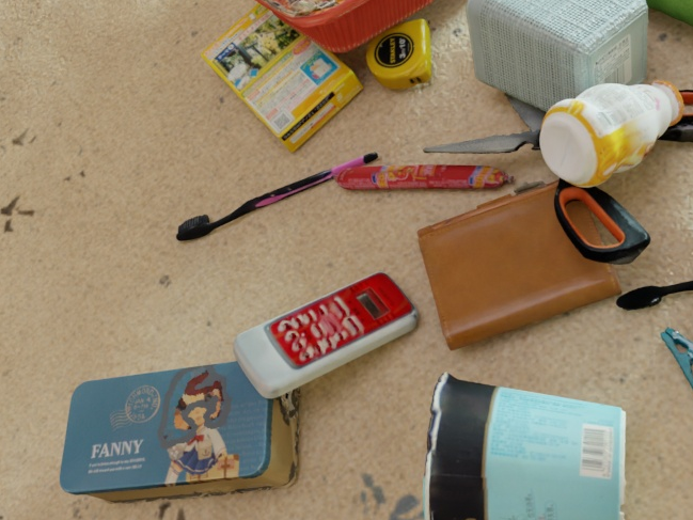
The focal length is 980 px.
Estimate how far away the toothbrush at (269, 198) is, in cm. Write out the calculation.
Edges: (176, 238), (370, 153)
Actual size across the line of sight: about 18.0 cm
Size in the image = sqrt((370 - 176)^2 + (238 - 153)^2) = 212 px
Distance = focal length * actual size / size in the image = 980 * 18.0 / 212 = 83.2 cm
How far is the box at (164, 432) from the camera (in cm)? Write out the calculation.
Edges: (64, 441), (298, 423)
Actual size across the line of sight: about 17.5 cm
Size in the image = sqrt((298 - 64)^2 + (441 - 423)^2) = 235 px
Distance = focal length * actual size / size in the image = 980 * 17.5 / 235 = 73.0 cm
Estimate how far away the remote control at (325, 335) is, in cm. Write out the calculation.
Edges: (243, 371), (407, 296)
Actual size across the line of sight: about 13.2 cm
Size in the image = sqrt((407 - 243)^2 + (371 - 296)^2) = 180 px
Distance = focal length * actual size / size in the image = 980 * 13.2 / 180 = 71.9 cm
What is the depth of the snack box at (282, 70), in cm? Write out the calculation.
Edges: (237, 21), (329, 120)
Actual size across the line of sight: about 12.1 cm
Size in the image = sqrt((329 - 237)^2 + (120 - 21)^2) = 135 px
Distance = focal length * actual size / size in the image = 980 * 12.1 / 135 = 87.8 cm
